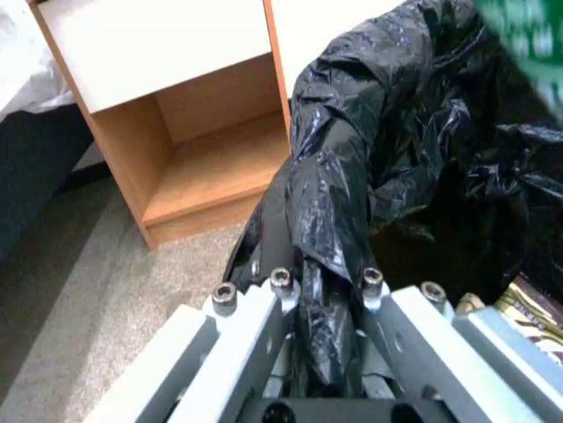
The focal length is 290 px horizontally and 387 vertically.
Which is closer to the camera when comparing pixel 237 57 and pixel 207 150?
pixel 237 57

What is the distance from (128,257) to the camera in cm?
71.3

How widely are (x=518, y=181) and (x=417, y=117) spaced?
8.5cm

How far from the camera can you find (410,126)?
16.2 cm

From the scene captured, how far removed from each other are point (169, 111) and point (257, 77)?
278 mm

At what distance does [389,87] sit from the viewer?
0.443ft

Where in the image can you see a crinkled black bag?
(376, 146)

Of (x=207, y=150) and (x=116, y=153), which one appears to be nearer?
(x=116, y=153)

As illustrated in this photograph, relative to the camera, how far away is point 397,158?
0.541 ft

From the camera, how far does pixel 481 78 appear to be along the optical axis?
17.1 centimetres

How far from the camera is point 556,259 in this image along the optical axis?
19.0 centimetres

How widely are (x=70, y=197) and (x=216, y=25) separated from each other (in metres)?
0.812

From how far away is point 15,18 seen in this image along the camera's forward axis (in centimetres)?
41.2

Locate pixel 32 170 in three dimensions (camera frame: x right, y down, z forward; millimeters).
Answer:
(-463, -57, 532)

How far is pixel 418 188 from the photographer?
0.554 ft

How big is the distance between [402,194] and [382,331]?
0.292 feet

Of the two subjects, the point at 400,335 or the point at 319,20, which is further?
the point at 319,20

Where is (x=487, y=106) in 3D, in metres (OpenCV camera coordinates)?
(0.131, -0.050, 0.179)
